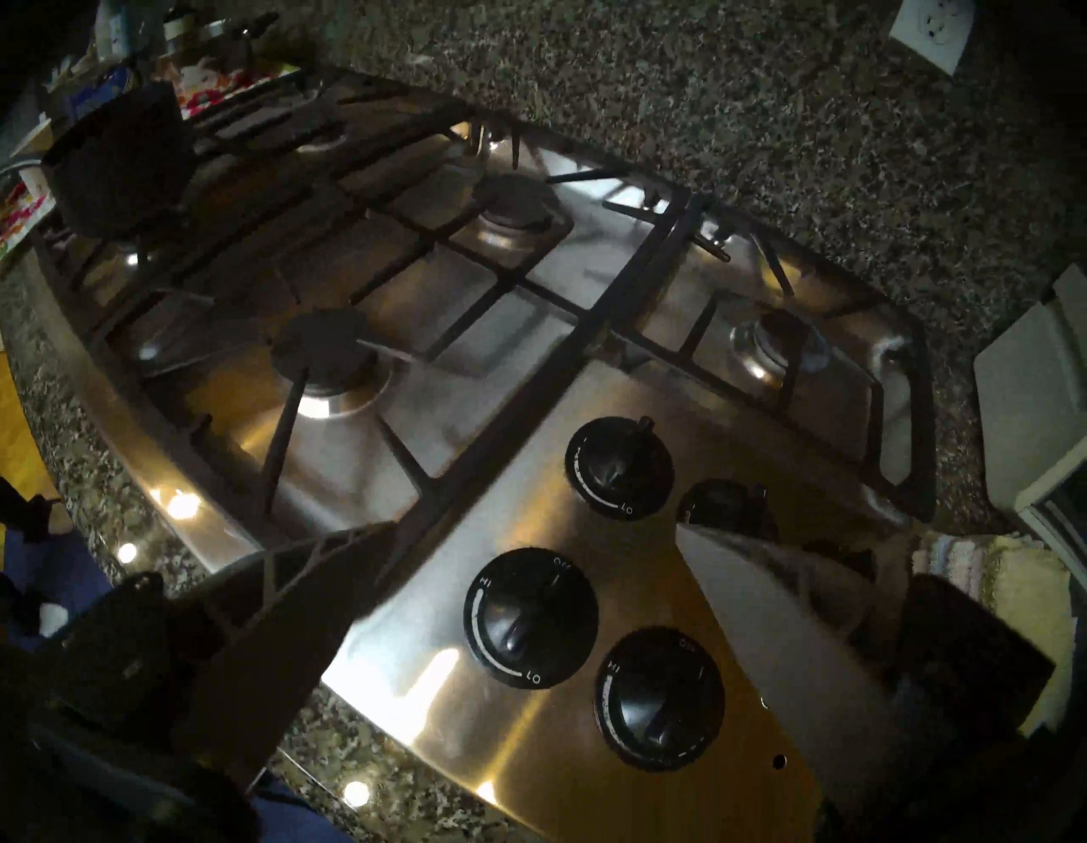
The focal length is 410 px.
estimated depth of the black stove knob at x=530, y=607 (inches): 7.8
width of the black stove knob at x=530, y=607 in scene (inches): 2.7
